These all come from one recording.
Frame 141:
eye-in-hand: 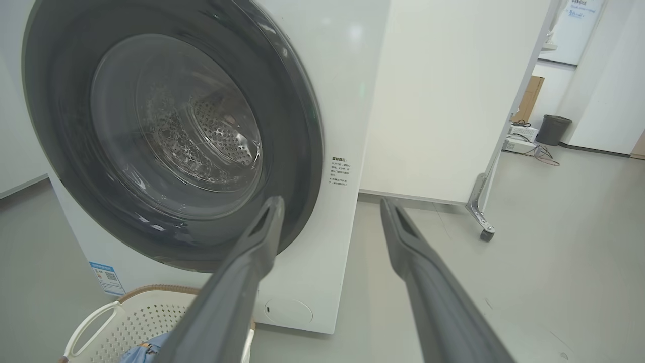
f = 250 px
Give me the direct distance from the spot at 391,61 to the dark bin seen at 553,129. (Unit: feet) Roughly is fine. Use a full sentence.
The distance separating the spot at 391,61 and the dark bin seen at 553,129 is roughly 9 feet.
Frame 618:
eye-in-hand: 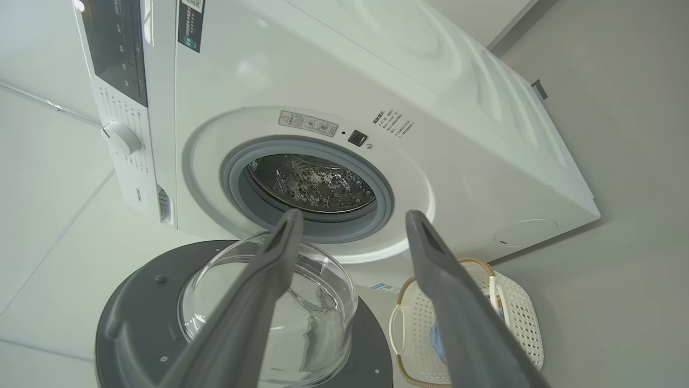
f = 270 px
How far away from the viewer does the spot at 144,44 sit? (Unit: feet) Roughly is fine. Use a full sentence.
From where the picture was taken, the spot at 144,44 is about 1 foot away.
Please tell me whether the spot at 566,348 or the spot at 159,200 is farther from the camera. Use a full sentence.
For the spot at 566,348 versus the spot at 159,200, the deeper object is the spot at 159,200.
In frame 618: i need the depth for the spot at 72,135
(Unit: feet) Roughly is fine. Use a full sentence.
The z-distance from the camera to the spot at 72,135 is 4 feet.
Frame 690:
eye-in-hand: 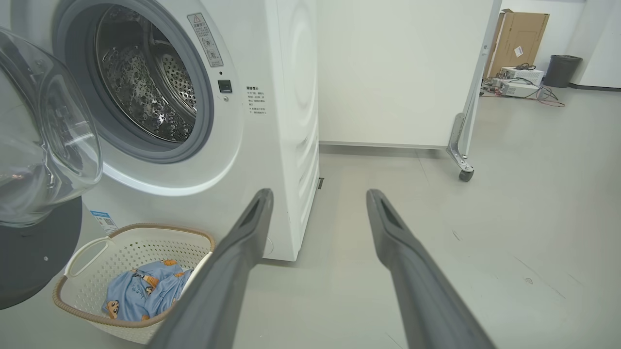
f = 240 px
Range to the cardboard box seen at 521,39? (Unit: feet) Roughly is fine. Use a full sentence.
The cardboard box seen at 521,39 appears at a camera distance of 8 feet.
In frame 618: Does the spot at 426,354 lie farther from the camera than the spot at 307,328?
yes
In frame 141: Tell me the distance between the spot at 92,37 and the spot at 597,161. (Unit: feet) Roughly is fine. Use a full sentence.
The spot at 92,37 and the spot at 597,161 are 12 feet apart.
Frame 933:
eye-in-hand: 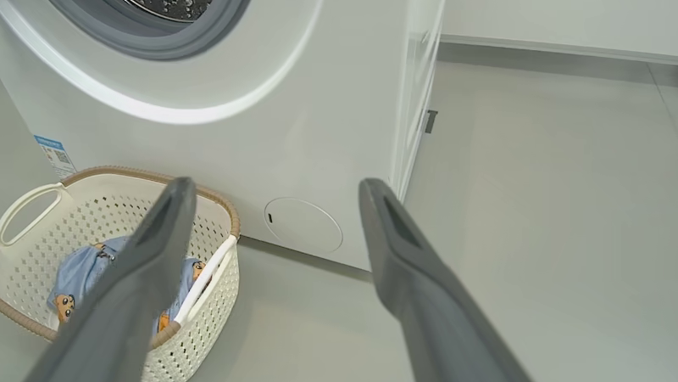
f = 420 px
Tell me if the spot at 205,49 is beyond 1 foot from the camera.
yes
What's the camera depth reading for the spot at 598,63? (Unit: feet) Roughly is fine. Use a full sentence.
From the lens, the spot at 598,63 is about 4 feet away.
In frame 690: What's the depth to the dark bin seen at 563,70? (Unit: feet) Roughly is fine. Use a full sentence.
The distance between the lens and the dark bin seen at 563,70 is 7 feet.
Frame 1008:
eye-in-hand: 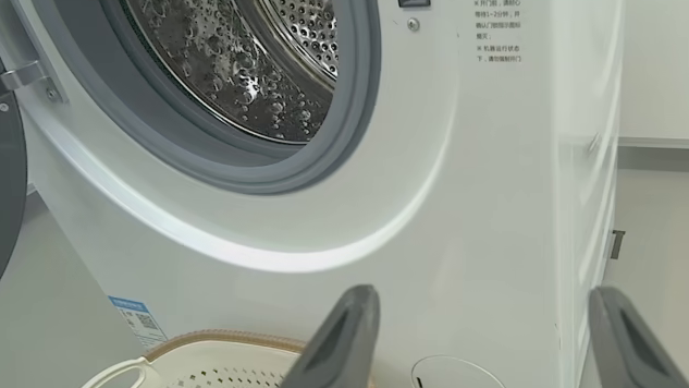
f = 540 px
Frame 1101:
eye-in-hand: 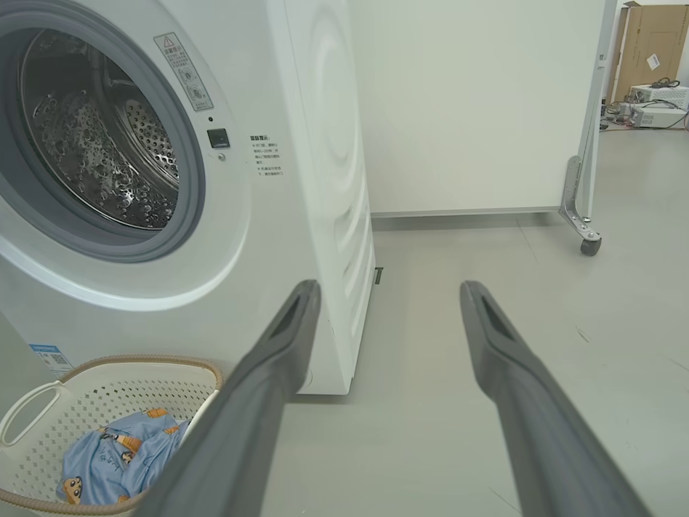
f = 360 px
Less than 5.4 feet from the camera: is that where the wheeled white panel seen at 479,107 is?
yes
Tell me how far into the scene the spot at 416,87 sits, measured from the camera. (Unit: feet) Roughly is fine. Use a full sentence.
The spot at 416,87 has a depth from the camera of 3 feet.
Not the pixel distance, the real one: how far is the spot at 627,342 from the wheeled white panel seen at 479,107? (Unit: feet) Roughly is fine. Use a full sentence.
The actual distance between the spot at 627,342 and the wheeled white panel seen at 479,107 is close to 2 feet.
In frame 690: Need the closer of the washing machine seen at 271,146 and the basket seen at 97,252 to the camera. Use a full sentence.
Between the washing machine seen at 271,146 and the basket seen at 97,252, the lens is nearest to the washing machine.
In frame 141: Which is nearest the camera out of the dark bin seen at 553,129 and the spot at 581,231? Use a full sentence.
Looking at the dark bin seen at 553,129 and the spot at 581,231, what sits nearer the lens is the spot at 581,231.
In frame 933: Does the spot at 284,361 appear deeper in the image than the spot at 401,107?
yes
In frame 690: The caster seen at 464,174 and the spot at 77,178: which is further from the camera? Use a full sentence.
Between the caster seen at 464,174 and the spot at 77,178, the more distant from the lens is the caster seen at 464,174.
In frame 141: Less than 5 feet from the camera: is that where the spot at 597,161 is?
no
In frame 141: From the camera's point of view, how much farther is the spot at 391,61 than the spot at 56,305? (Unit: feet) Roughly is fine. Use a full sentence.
The additional distance from the camera to the spot at 391,61, beyond the spot at 56,305, is 1 foot.
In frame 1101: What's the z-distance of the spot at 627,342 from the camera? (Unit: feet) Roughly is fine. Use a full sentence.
The spot at 627,342 has a depth from the camera of 2 feet.
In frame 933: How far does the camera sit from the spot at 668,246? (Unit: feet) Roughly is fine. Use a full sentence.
The camera is separated from the spot at 668,246 by 2 feet.
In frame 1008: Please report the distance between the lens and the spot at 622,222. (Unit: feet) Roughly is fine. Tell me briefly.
The spot at 622,222 is at a depth of 3 feet.
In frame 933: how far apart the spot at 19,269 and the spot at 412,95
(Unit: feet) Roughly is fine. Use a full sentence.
From the spot at 19,269 to the spot at 412,95 it is 2 feet.
